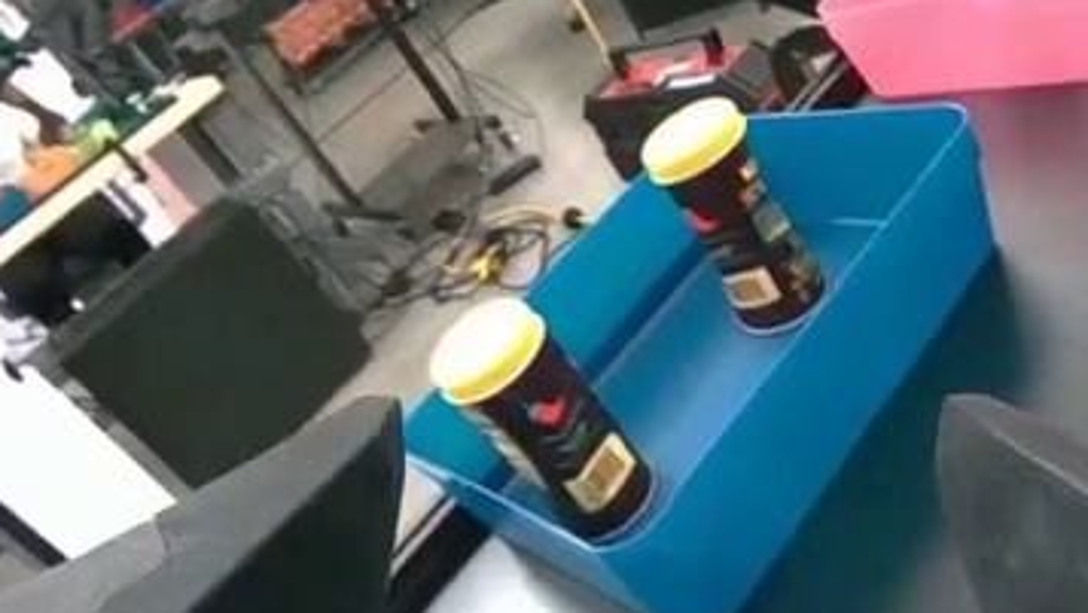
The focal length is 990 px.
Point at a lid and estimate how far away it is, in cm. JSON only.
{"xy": [492, 343], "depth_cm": 40.3}
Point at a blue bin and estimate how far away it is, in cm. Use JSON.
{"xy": [824, 370], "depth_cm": 38.0}
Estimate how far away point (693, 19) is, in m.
3.399
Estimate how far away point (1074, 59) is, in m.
0.506
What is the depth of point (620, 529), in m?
0.436
